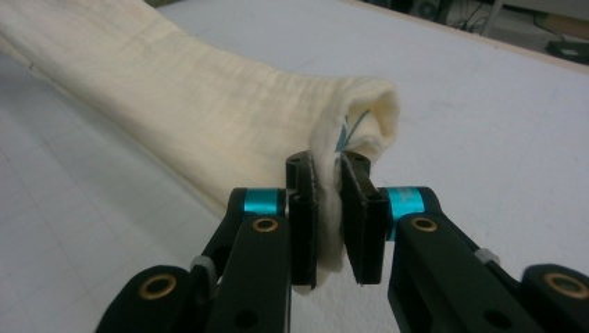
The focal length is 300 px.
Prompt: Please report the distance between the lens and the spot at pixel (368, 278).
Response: Approximately 0.079 m.

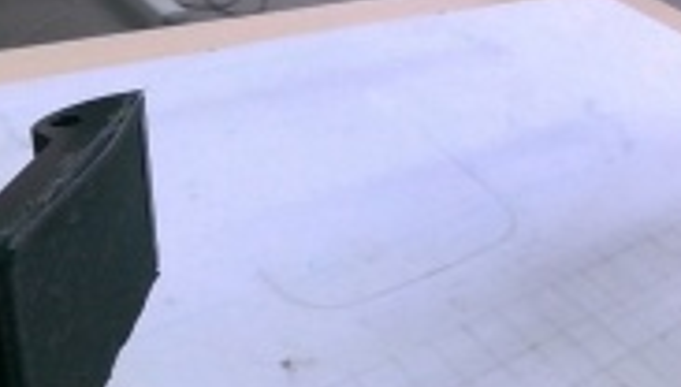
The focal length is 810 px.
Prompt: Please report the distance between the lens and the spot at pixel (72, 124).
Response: Approximately 0.092 m.

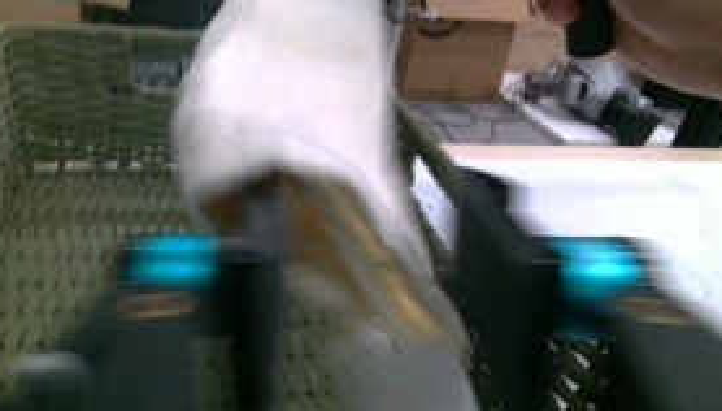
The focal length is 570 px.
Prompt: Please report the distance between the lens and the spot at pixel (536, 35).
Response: Approximately 3.041 m.

